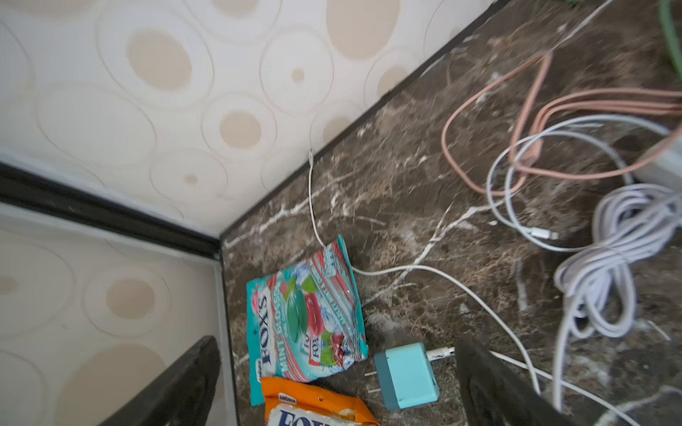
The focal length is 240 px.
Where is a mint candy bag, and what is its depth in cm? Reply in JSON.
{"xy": [306, 313], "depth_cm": 26.3}
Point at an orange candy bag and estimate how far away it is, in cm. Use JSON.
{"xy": [313, 409], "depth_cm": 23.4}
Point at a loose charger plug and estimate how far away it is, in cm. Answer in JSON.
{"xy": [406, 375], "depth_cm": 20.2}
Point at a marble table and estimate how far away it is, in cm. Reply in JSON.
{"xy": [425, 192], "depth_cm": 27.9}
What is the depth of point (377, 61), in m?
0.35
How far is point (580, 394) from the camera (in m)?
0.17
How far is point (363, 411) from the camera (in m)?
0.22
